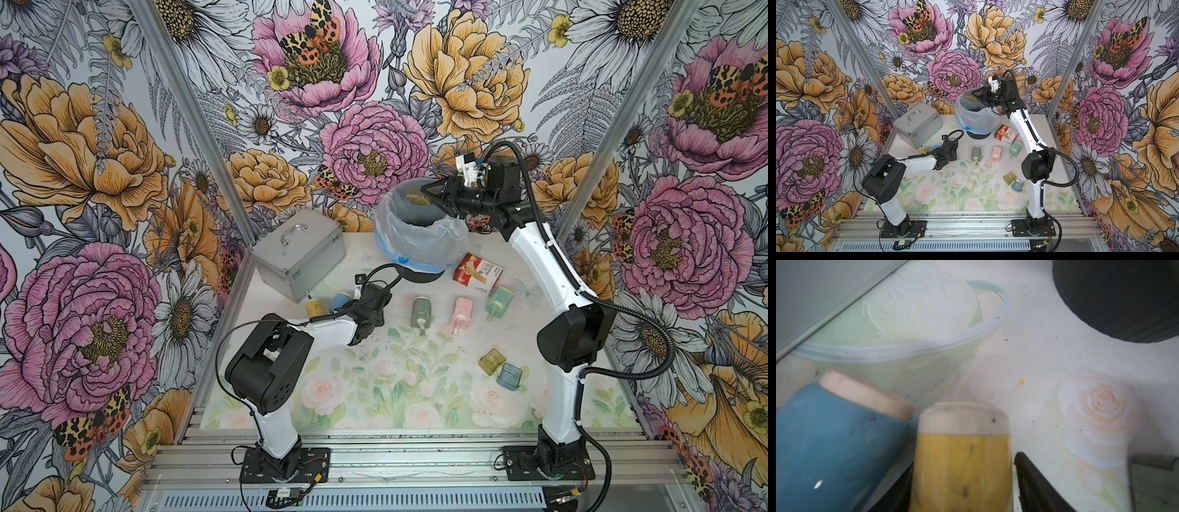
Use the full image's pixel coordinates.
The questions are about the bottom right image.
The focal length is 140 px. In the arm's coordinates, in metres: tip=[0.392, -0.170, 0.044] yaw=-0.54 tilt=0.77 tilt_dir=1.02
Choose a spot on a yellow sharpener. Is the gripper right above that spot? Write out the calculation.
Yellow sharpener: pixel (963, 489)
Going straight down, the gripper lands at: (973, 462)
Offset right in the picture ≈ -0.004 m
Offset up in the picture ≈ 0.001 m
Picture right, in the arm's axes = (cos(yaw), sin(yaw)) = (cos(-0.54), sin(-0.54)) = (0.858, -0.514)
Picture up, in the arm's axes = (-sin(yaw), cos(yaw)) = (0.514, 0.858)
Move = offset right × picture right + offset up × picture up = -0.004 × (0.858, -0.514) + 0.001 × (0.514, 0.858) = (-0.003, 0.003) m
New position = tip + move = (0.392, -0.170) + (-0.003, 0.003) = (0.389, -0.167) m
Distance to move = √((-0.003)² + 0.003²) = 0.004 m
Lined up (within 0.02 m)? 0.004 < 0.02, so yes
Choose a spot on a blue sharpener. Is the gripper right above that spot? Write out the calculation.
Blue sharpener: pixel (830, 445)
Going straight down, the gripper lands at: (973, 462)
Offset right in the picture ≈ -0.057 m
Offset up in the picture ≈ 0.015 m
Picture right, in the arm's axes = (cos(yaw), sin(yaw)) = (cos(-0.54), sin(-0.54)) = (0.858, -0.514)
Picture up, in the arm's axes = (-sin(yaw), cos(yaw)) = (0.514, 0.858)
Move = offset right × picture right + offset up × picture up = -0.057 × (0.858, -0.514) + 0.015 × (0.514, 0.858) = (-0.041, 0.042) m
New position = tip + move = (0.392, -0.170) + (-0.041, 0.042) = (0.351, -0.128) m
Distance to move = √((-0.041)² + 0.042²) = 0.059 m
Lined up (within 0.02 m)? 0.059 ≥ 0.02, so no
